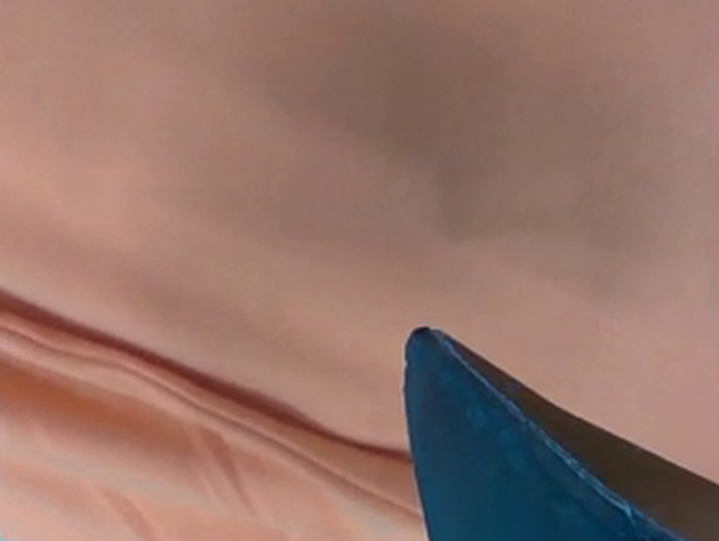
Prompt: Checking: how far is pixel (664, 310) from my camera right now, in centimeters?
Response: 17.8 centimeters

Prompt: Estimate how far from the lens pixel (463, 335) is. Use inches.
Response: 7.4 inches

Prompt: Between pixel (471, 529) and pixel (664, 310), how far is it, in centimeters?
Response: 7.6 centimeters

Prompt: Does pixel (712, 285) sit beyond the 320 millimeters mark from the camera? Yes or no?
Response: no

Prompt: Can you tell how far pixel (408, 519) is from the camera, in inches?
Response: 8.9 inches

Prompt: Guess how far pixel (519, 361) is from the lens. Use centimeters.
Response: 19.1 centimeters

